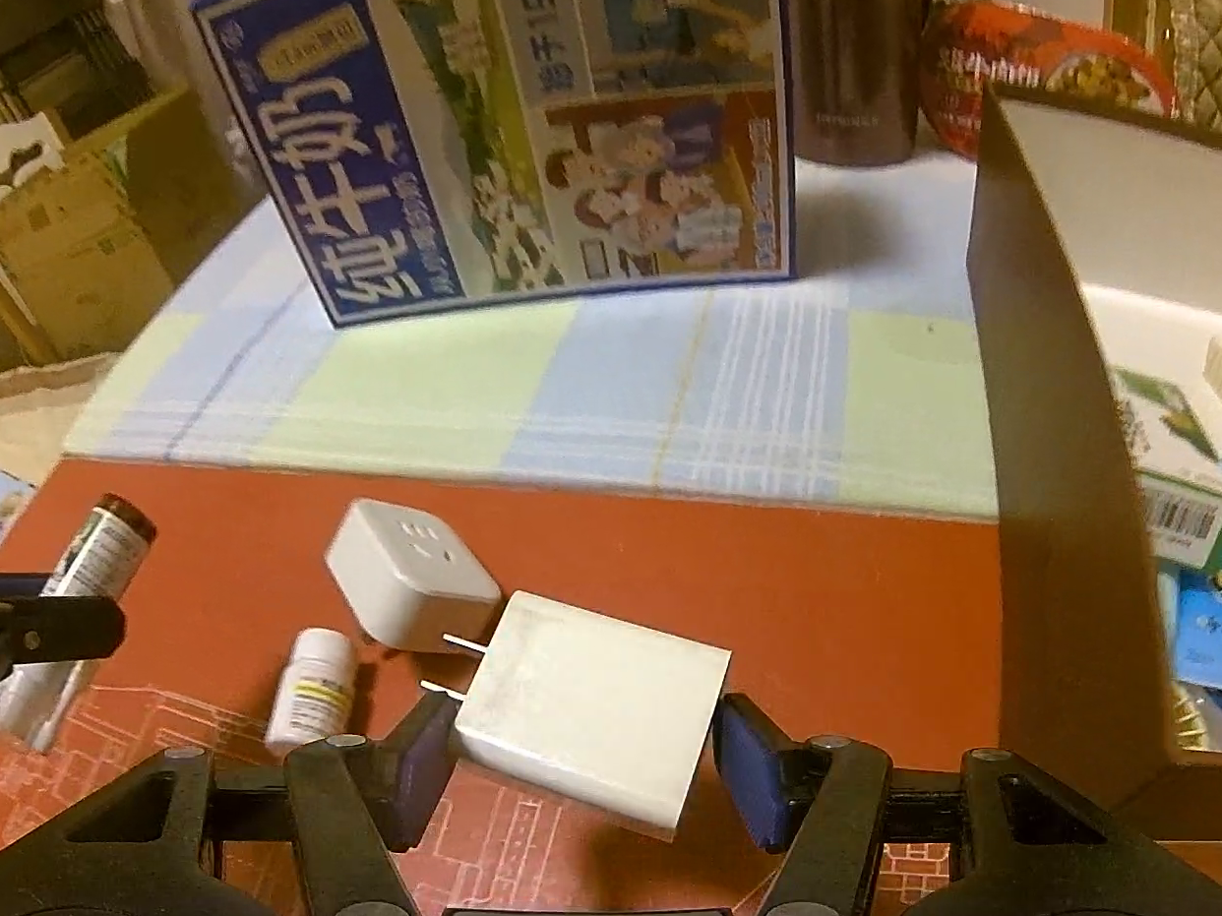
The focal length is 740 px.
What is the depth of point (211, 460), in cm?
37.8
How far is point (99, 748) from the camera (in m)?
0.268
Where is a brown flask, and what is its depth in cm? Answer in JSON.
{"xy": [854, 37], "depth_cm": 38.6}
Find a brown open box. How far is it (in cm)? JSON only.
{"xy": [1051, 442], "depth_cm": 19.1}
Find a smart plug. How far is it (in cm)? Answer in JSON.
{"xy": [410, 575], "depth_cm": 23.9}
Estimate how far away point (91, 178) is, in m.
0.862
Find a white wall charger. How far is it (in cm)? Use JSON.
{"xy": [594, 706], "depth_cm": 12.9}
